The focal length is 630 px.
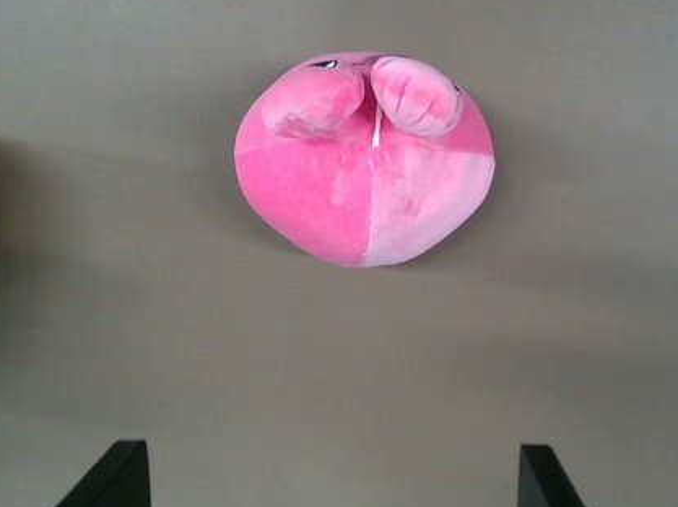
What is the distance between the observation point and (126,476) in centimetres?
14.1

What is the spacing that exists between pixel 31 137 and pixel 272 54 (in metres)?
0.219

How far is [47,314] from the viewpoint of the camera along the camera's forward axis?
23.23 inches

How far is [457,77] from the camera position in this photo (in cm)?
50.1

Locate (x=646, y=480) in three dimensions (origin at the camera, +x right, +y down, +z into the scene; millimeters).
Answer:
(289, 214, 576)

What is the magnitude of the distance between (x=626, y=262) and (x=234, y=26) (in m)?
0.384

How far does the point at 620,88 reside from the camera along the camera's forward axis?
1.609 ft

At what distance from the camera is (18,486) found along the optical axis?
2.102 ft

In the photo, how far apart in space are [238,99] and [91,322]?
24.5 cm

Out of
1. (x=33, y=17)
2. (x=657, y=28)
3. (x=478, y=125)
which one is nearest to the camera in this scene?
(x=478, y=125)

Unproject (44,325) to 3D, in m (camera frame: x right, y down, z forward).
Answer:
(-0.267, 0.066, 0.593)

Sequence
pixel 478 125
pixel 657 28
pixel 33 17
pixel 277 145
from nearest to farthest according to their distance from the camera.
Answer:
1. pixel 277 145
2. pixel 478 125
3. pixel 657 28
4. pixel 33 17

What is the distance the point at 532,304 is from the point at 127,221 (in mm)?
361

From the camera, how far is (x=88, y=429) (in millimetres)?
617

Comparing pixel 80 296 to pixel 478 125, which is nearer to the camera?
pixel 478 125

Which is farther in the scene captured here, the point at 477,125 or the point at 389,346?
the point at 389,346

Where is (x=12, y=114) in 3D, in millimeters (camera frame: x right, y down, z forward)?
(-275, -118, 545)

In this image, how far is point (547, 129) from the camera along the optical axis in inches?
19.86

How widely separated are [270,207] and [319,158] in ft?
0.221

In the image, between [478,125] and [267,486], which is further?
[267,486]

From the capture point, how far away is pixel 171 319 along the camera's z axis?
58.0 cm

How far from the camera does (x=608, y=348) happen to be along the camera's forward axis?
548mm

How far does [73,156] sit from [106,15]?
12.2 cm
